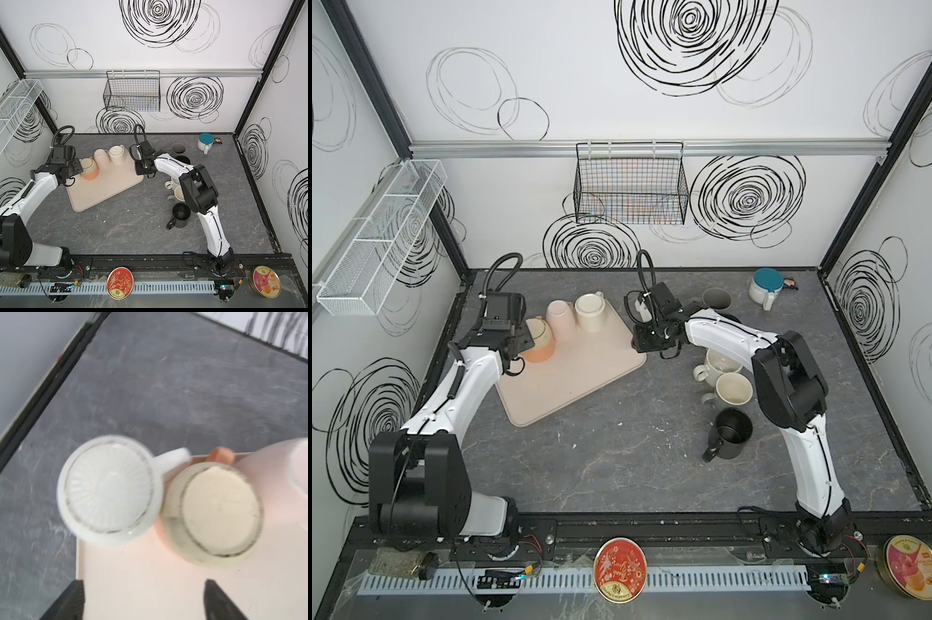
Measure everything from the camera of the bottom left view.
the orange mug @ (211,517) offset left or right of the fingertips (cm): right 5.6
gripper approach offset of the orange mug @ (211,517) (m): 0.066
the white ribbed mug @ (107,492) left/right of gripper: left
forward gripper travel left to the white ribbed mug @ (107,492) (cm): 8.1
